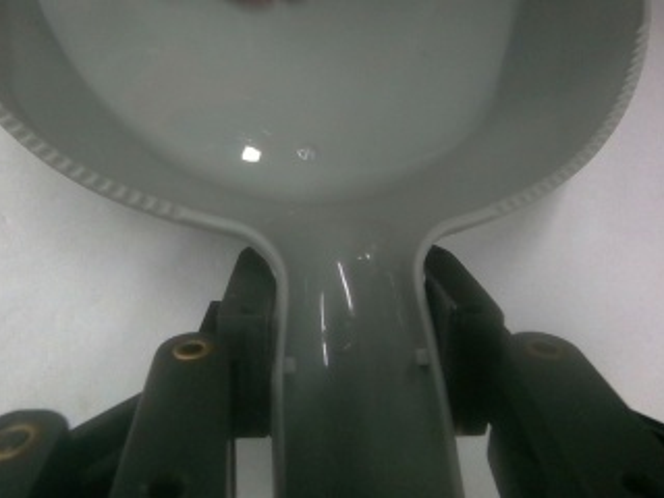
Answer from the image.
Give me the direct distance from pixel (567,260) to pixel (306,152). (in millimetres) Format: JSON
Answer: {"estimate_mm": 85}
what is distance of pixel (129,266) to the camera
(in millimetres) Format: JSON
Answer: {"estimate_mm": 108}
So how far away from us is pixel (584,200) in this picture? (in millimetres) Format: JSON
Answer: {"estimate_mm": 145}
